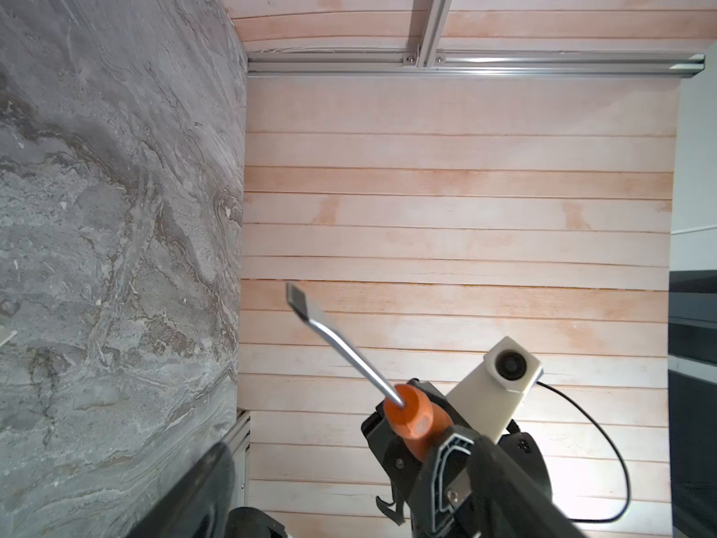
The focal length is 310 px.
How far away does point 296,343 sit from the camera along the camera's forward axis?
69.5 cm

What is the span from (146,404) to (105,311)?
0.122 meters

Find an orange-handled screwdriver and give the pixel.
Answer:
[410, 415]

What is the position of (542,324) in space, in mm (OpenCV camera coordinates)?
(408, 116, 698)

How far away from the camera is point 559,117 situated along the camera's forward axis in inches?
27.35

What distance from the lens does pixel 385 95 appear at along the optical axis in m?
0.702

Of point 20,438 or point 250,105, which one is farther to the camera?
point 250,105

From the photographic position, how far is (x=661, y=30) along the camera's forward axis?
2.043 feet

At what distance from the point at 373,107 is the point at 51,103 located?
0.577 m

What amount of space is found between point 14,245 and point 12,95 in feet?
0.323

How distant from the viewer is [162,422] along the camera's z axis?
38.2 centimetres

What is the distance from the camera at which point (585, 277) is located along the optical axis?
697 mm

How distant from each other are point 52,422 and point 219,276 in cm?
30.9

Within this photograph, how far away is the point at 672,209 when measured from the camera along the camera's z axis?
27.28 inches

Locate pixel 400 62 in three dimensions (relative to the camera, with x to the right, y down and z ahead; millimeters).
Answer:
(89, -408, 676)

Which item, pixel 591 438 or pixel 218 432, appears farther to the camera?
pixel 591 438

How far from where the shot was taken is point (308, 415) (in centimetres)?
69.2
